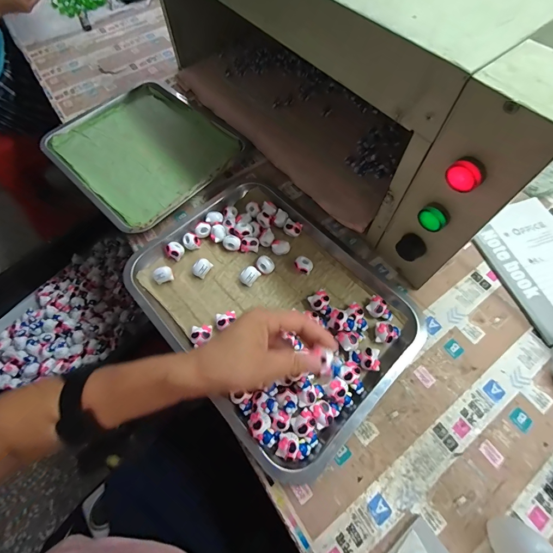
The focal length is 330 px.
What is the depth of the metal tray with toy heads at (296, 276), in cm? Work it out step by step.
Edges: (201, 209), (361, 422)
Physical span ~ 35.9 cm
Apparent span = sqrt((361 - 201)**2 + (422 - 209)**2) = 266 px
Depth = focal length * physical span / apparent span = 330 * 35.9 / 266 = 44.5 cm
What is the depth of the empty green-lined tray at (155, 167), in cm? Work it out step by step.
Edges: (86, 197), (195, 106)
Physical span ~ 25.4 cm
Apparent span = sqrt((195 - 86)**2 + (197 - 106)**2) = 142 px
Depth = focal length * physical span / apparent span = 330 * 25.4 / 142 = 59.0 cm
